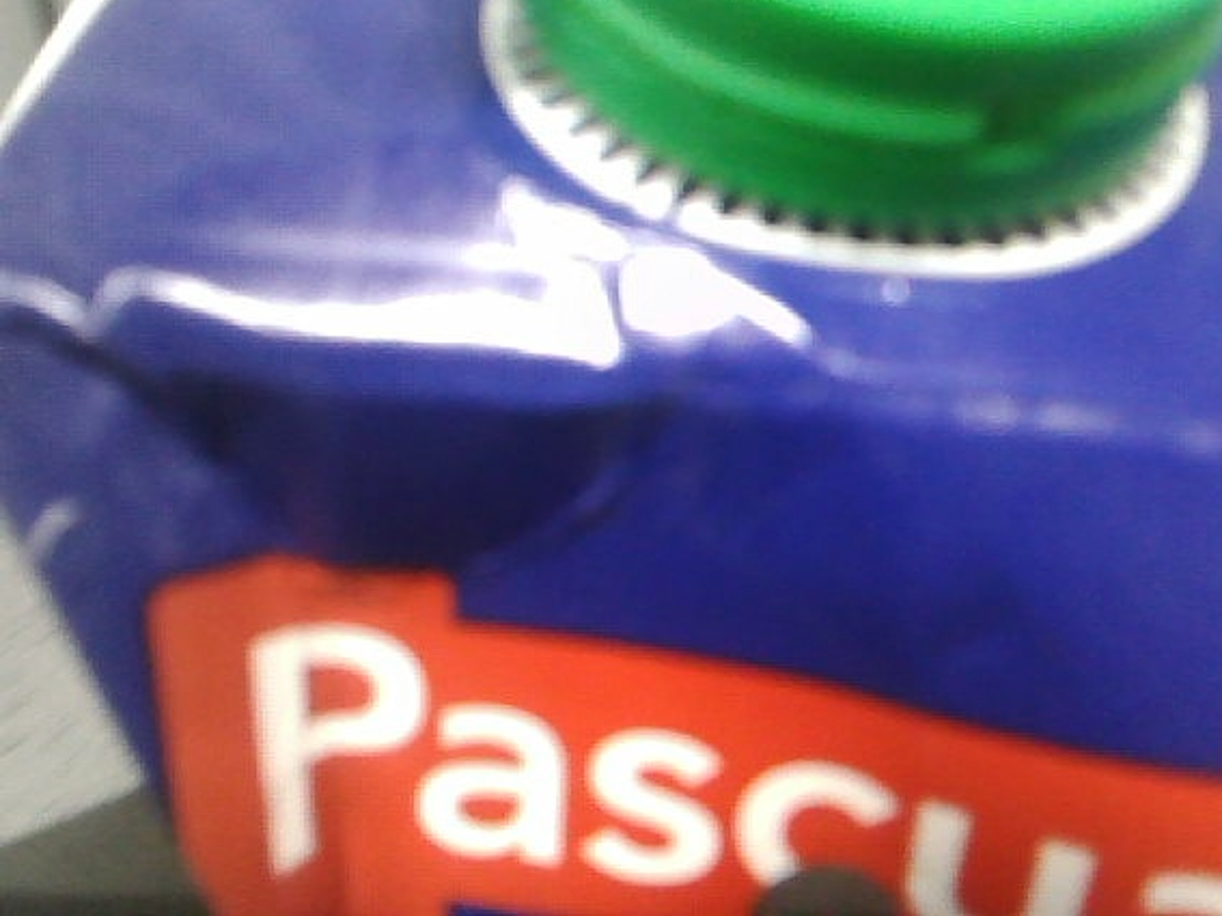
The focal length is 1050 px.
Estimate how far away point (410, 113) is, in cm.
8.4
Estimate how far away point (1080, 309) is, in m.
0.077
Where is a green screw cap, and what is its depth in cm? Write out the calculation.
Pixel: (908, 54)
Edge pixels: (548, 57), (1212, 57)
Size in pixels = 1212 − 548 = 664 px
Actual size ≈ 5.2 cm
Distance = focal length × actual size ÷ size in pixels = 1050 × 5.2 ÷ 664 = 8.2 cm
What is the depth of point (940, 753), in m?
0.089
